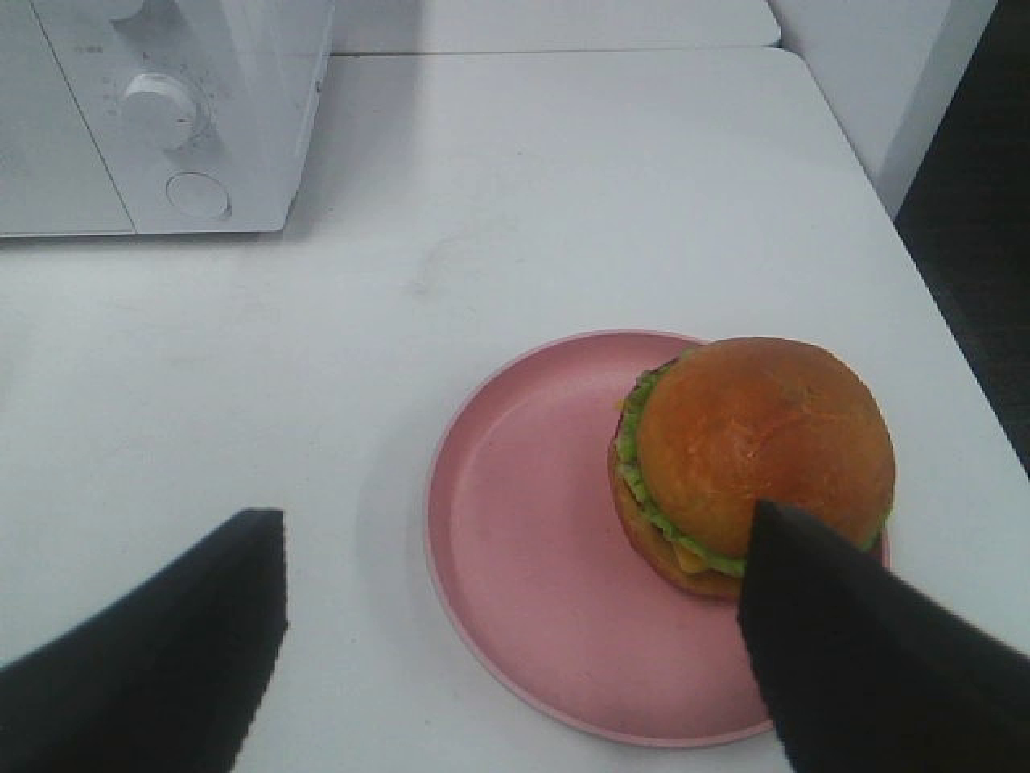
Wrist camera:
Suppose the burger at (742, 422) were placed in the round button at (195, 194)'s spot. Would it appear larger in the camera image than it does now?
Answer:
no
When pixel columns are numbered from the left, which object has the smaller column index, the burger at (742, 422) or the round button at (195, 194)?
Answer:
the round button
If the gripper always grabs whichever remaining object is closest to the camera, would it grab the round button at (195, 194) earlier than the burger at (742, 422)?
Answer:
no
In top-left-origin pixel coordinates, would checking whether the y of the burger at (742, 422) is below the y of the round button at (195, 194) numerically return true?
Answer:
no
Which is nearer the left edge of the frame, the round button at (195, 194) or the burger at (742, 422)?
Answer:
the round button
